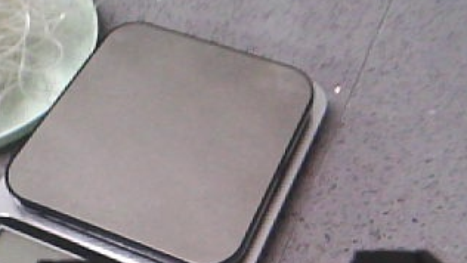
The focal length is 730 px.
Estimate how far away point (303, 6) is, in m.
0.519
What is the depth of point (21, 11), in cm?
43.2
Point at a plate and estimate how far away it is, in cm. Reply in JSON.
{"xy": [22, 110], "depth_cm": 43.2}
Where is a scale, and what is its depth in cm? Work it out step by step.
Position in the image: (157, 172)
Edges: (26, 141), (262, 249)
Size in pixels = sqrt((262 - 26)**2 + (249 - 141)**2) = 260 px
Physical size ~ 14.0 cm
Distance from the camera = focal length * physical size / size in pixels = 730 * 14.0 / 260 = 39.3 cm
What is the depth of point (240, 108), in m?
0.411
